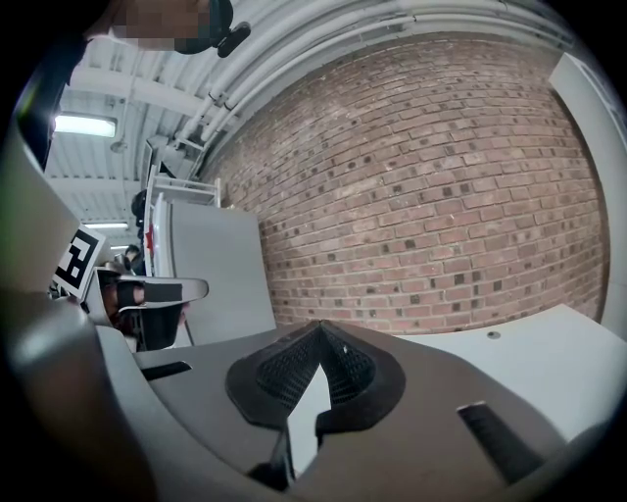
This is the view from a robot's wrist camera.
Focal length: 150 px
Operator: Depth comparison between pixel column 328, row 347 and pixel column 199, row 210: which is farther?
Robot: Pixel column 199, row 210.
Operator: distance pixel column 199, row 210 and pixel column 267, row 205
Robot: 435 mm.
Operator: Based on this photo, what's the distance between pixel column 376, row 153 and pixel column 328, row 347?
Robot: 746 mm.
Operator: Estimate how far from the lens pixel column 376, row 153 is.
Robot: 577 mm.
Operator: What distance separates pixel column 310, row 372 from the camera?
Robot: 90 mm.
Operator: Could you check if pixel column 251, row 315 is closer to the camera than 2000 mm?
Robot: Yep.
